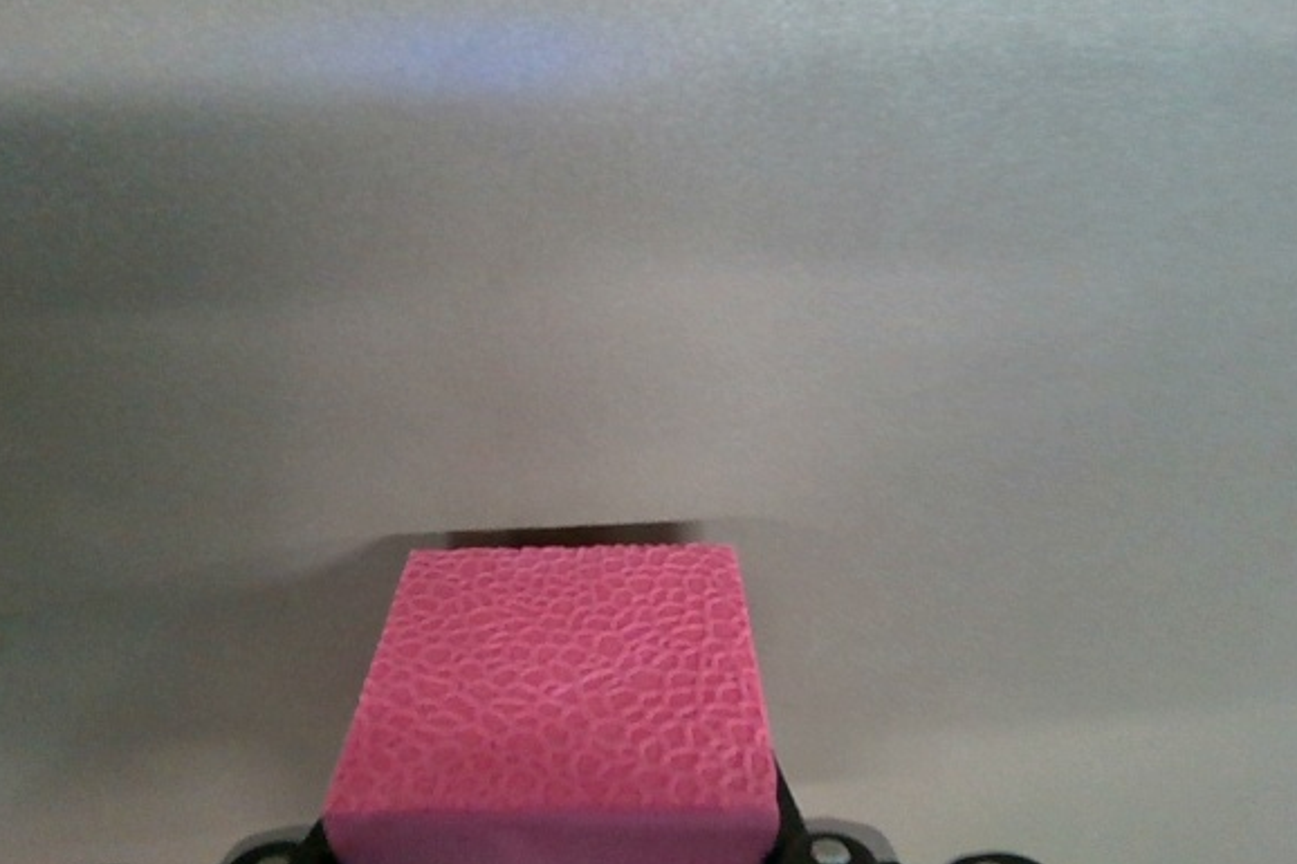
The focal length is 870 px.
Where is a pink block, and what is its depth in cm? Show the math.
Location: (550, 804)
Edge pixels: (339, 763), (773, 763)
Span in the image = 773 - 339 = 434 px
True span ≈ 5.9 cm
Distance = focal length * true span / span in the image = 870 * 5.9 / 434 = 11.8 cm
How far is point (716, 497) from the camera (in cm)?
17.5
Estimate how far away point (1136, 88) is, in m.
0.149
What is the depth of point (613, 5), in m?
0.137
